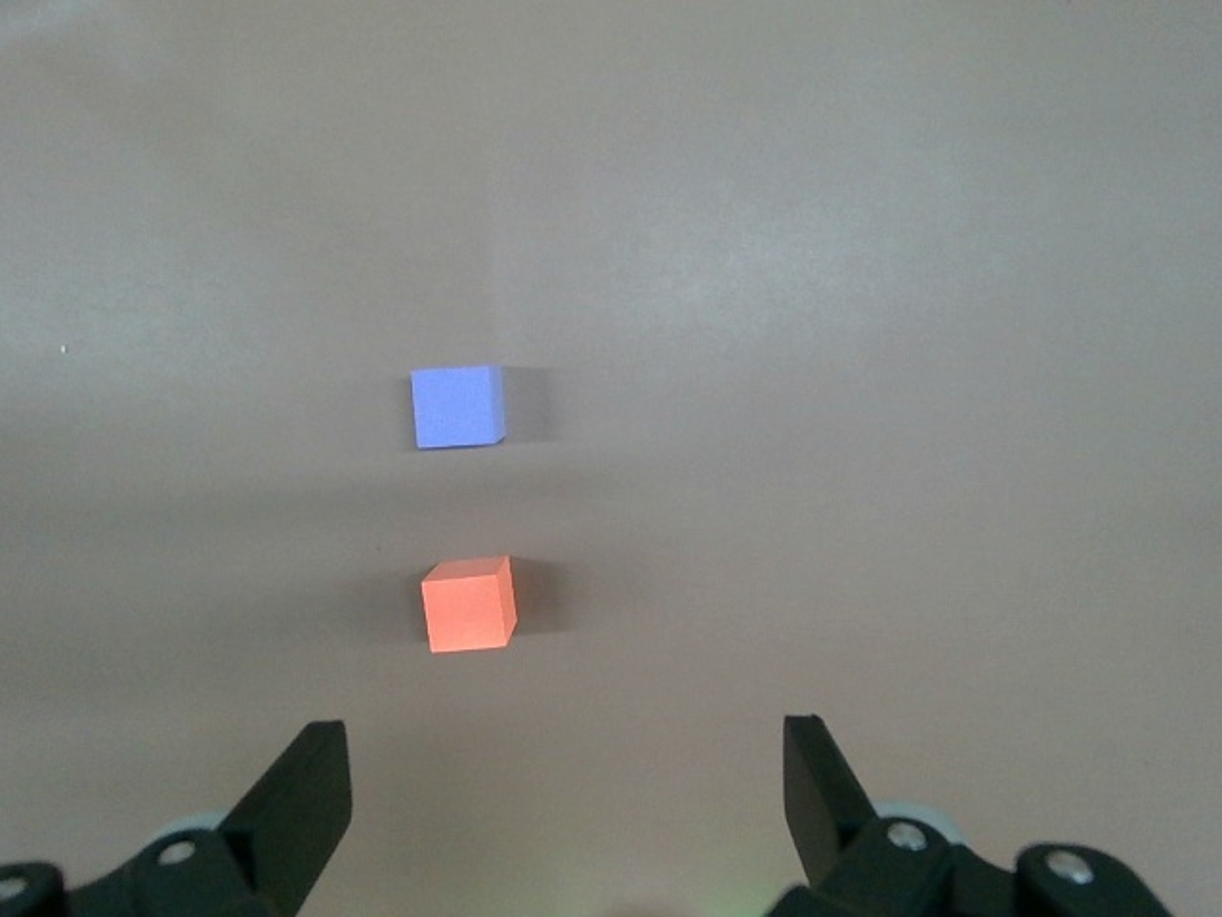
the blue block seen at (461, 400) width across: 6.7 centimeters
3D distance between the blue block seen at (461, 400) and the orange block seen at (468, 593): 15.6 centimeters
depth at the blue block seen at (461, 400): 56.9 centimeters
